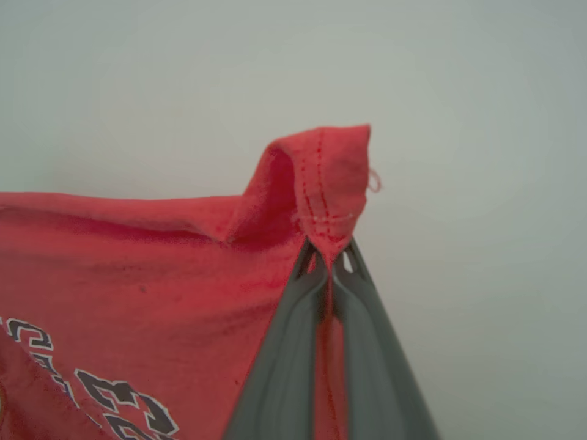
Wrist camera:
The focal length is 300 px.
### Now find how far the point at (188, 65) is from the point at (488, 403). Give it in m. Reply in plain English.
~0.489m

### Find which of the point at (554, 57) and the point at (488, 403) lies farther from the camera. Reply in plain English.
The point at (488, 403), I'd say.

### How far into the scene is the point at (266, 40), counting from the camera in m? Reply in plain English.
Its depth is about 0.288m.

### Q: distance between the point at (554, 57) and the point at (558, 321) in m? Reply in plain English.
About 0.241m apart.

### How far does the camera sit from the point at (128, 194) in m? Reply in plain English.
0.347m.

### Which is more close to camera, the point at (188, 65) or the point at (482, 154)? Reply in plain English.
The nearer one is the point at (482, 154).

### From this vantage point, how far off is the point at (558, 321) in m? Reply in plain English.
0.256m from the camera.

